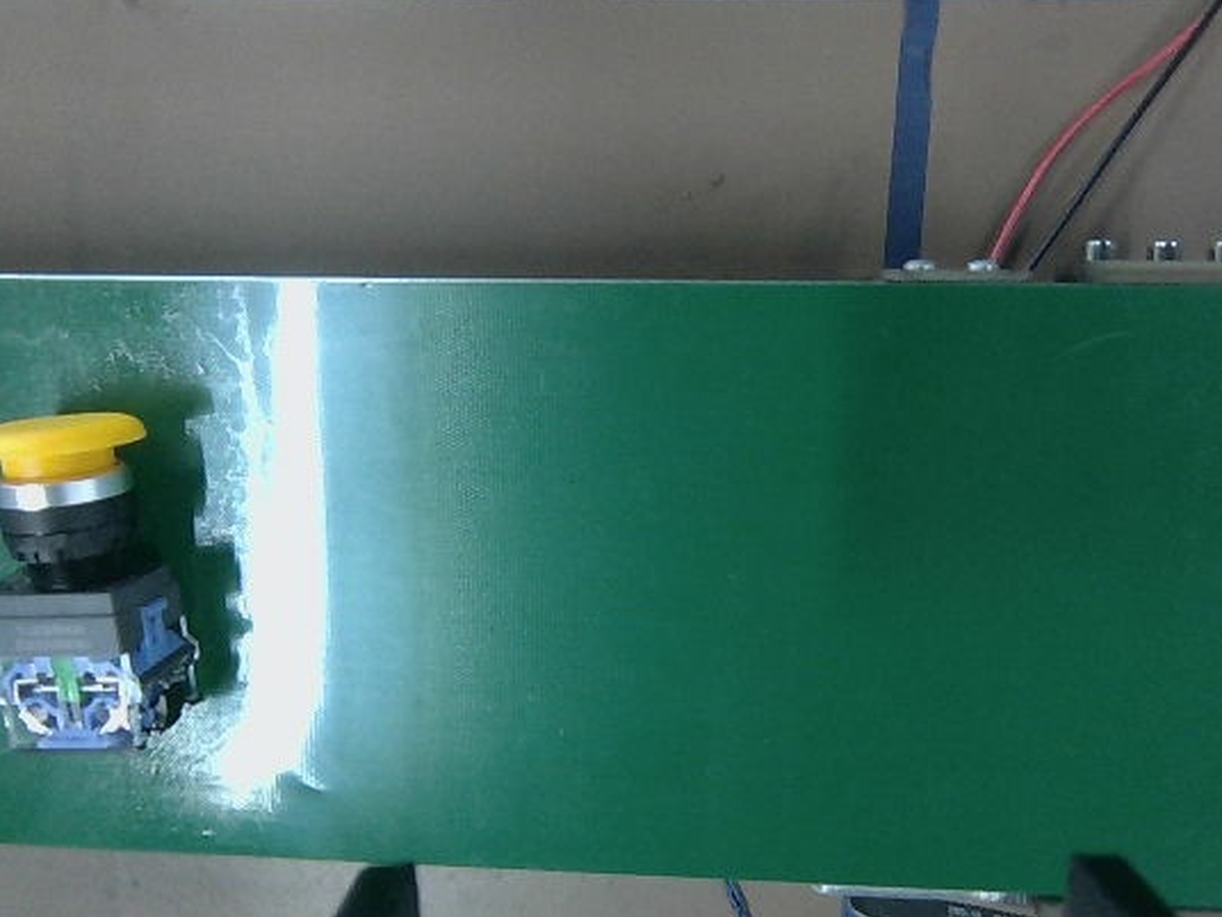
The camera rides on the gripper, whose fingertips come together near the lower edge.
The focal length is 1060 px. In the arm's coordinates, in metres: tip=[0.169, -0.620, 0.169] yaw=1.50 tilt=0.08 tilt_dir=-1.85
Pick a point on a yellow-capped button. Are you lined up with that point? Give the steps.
Yellow-capped button: at (64, 445)
Spot straight below the gripper: (741, 695)
Offset right in the image ≈ -0.156 m
Offset up in the image ≈ 0.066 m
Image right, in the arm's axes = (cos(yaw), sin(yaw)) = (cos(1.50), sin(1.50)) = (0.071, 0.997)
Image up, in the arm's axes = (-sin(yaw), cos(yaw)) = (-0.997, 0.071)
Move = offset right × image right + offset up × image up = -0.156 × (0.071, 0.997) + 0.066 × (-0.997, 0.071) = (-0.077, -0.151) m
Goal = tip + move = (0.169, -0.620) + (-0.077, -0.151) = (0.092, -0.771) m
Distance to move = √((-0.077)² + (-0.151)²) = 0.169 m
Lined up (within 0.02 m)? 0.169 ≥ 0.02, so no
